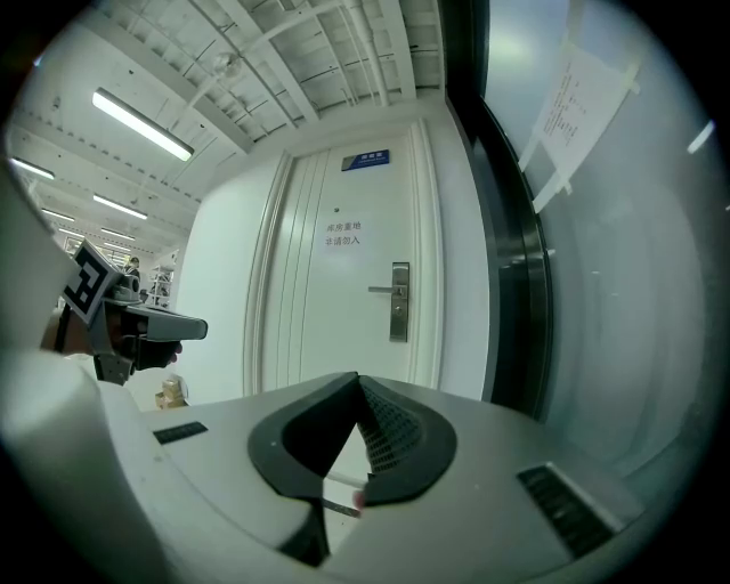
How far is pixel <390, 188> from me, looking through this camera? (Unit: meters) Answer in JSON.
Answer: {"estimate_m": 0.831}
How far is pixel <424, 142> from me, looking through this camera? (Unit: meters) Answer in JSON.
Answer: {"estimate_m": 0.773}
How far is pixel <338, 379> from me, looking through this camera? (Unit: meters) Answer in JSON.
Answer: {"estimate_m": 0.093}
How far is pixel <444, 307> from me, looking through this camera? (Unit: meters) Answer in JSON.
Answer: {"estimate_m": 0.627}
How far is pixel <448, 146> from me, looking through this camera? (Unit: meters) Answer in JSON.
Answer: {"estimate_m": 0.756}
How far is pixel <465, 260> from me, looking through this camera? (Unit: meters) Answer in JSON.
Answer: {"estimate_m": 0.649}
